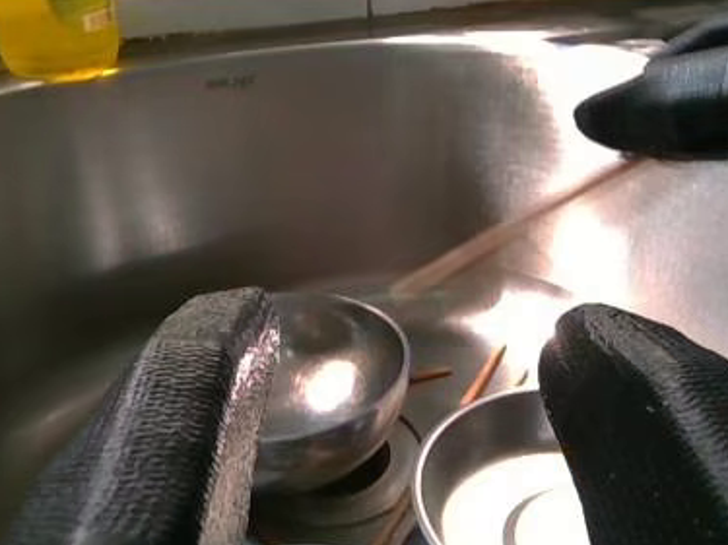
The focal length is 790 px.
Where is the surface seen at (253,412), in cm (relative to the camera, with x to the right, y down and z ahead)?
(-1.2, 1.5, 8.5)

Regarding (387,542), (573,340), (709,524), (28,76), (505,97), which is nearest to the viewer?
(709,524)

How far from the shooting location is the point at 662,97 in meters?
0.194

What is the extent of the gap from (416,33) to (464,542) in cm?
32.5

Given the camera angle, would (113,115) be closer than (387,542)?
No

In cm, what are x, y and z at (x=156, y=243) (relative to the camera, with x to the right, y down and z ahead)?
(-12.9, -1.8, 48.7)

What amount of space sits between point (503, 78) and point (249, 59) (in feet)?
0.524

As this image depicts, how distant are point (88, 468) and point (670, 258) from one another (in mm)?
434

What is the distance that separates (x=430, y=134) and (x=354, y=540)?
0.862 ft

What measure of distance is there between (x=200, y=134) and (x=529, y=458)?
0.884 ft

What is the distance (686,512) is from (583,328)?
1.23 inches

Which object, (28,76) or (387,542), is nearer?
(387,542)

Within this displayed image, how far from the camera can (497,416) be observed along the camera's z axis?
0.408 metres

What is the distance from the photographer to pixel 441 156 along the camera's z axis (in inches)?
20.72

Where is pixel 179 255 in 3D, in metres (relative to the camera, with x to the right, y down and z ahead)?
(-0.116, -0.011, 0.497)

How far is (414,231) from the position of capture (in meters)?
0.547

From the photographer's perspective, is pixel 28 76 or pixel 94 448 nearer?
pixel 94 448

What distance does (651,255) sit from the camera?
0.460 m

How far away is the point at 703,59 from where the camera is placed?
0.187 m

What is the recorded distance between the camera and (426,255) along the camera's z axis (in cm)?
55.4

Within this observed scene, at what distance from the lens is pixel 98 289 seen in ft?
1.528

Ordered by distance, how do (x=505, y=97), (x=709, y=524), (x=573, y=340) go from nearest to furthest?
(x=709, y=524) → (x=573, y=340) → (x=505, y=97)

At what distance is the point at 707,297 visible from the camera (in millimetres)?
430
